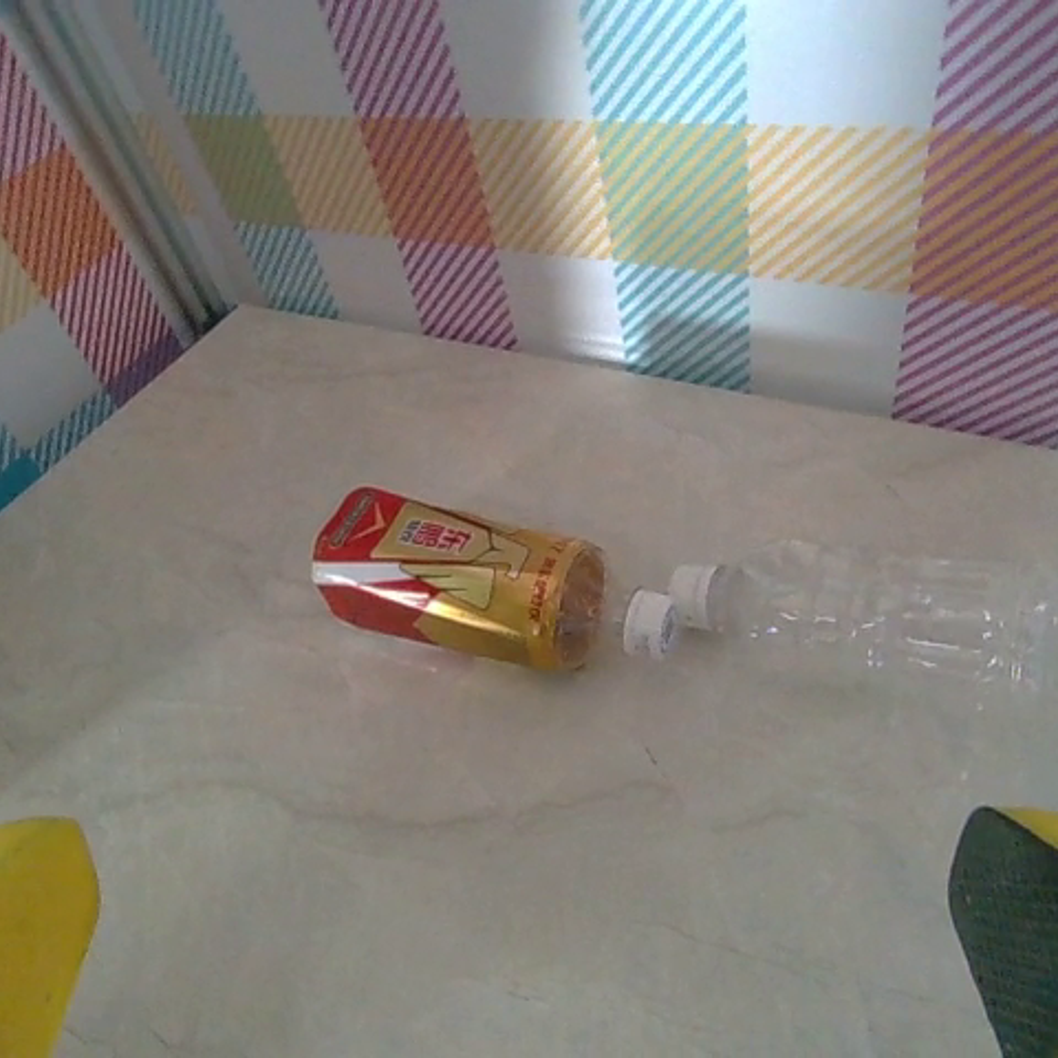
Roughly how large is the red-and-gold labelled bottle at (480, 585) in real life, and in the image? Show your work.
Actual span ≈ 18.4 cm
Endpoints: (315, 544), (674, 634)
Span in the image = √((674 - 315)² + (634 - 544)²) = 370 px
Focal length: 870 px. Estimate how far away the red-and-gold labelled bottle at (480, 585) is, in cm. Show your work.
Distance = focal length × actual span / span in the image = 870 × 18.4 / 370 = 43.3 cm
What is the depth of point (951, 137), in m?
0.395
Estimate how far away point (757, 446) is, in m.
0.515
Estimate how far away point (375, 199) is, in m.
0.608
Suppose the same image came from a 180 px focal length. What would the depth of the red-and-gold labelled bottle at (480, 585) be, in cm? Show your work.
Distance = focal length × actual span / span in the image = 180 × 18.4 / 370 = 9.0 cm
